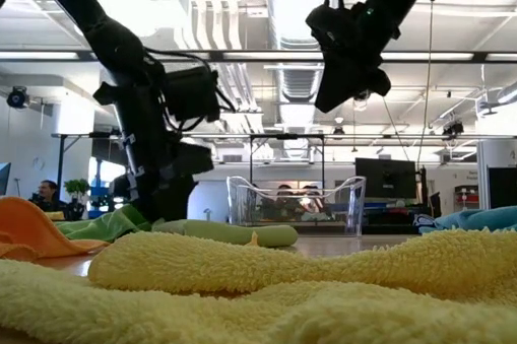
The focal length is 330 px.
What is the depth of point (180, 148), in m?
0.448
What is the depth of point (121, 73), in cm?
42.5
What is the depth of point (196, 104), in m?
0.444
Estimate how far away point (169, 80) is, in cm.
43.8
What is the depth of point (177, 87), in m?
0.435
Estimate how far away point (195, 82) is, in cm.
44.3
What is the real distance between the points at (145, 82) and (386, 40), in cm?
34.2
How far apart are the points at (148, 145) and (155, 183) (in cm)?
5.5
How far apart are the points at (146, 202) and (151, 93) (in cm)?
14.4
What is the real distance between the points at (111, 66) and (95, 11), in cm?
8.2
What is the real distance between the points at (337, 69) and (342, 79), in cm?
2.2
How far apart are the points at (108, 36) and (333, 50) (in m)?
0.287
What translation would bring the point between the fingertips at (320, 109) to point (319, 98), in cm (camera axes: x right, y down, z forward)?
-0.2, -1.1, -1.2
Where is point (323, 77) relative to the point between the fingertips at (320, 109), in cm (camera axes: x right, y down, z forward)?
0.3, -3.9, -1.9
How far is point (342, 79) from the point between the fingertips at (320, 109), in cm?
5.6
